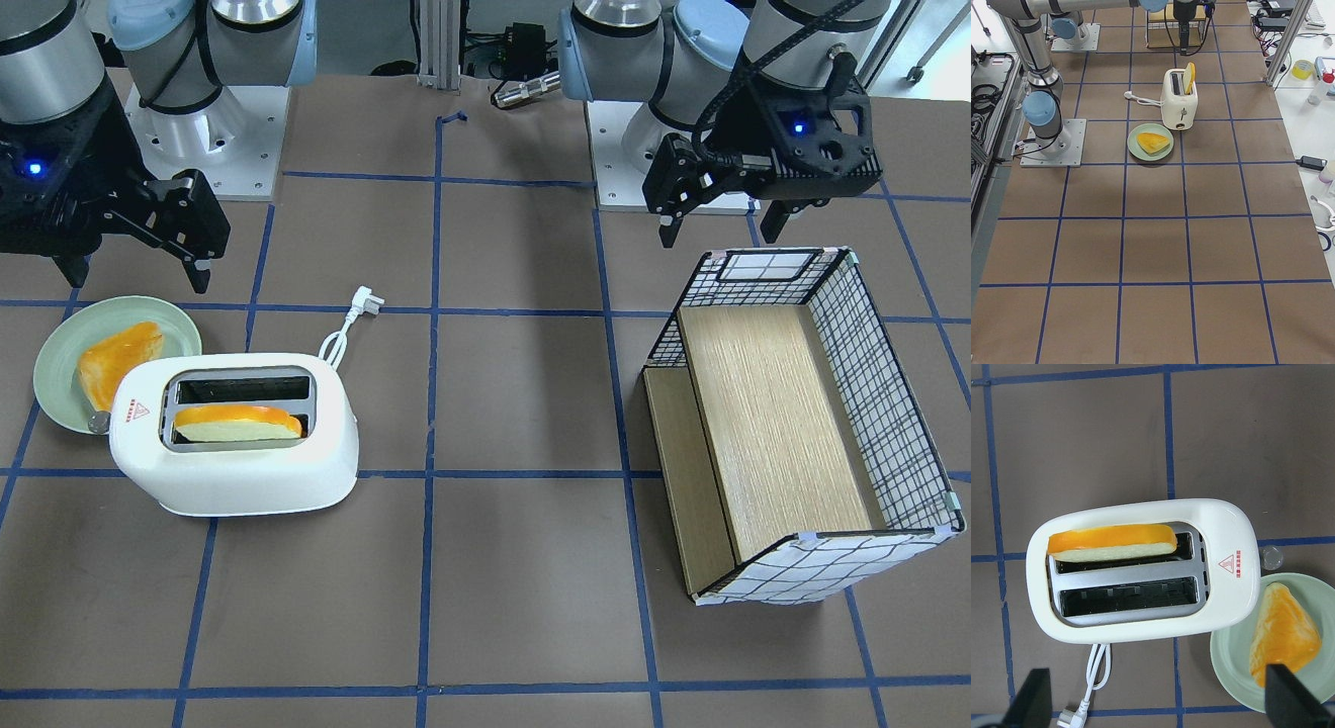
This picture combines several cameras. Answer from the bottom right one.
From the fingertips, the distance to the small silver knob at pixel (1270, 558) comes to 38.6 cm.
